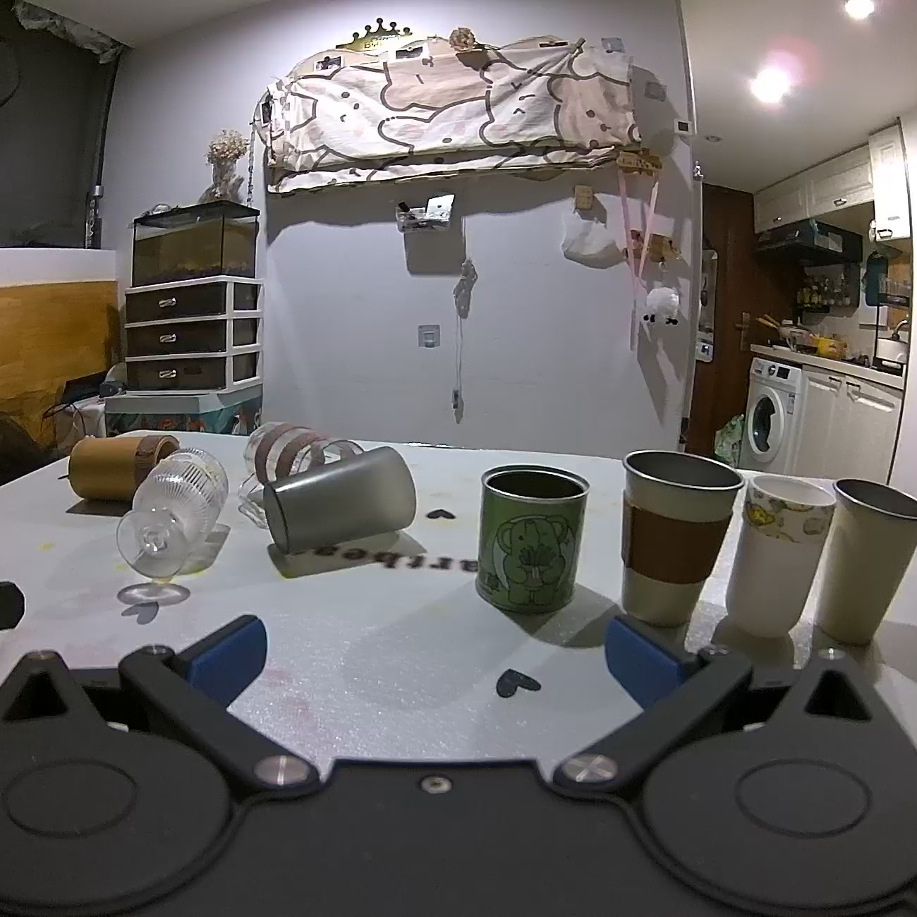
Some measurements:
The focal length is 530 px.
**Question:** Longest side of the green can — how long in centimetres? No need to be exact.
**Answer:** 10 cm

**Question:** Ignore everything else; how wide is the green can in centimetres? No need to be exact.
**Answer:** 7 cm

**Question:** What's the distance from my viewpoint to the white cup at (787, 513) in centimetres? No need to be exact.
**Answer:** 26 cm

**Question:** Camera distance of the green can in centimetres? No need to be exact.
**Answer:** 32 cm

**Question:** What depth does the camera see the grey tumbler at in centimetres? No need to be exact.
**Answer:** 41 cm

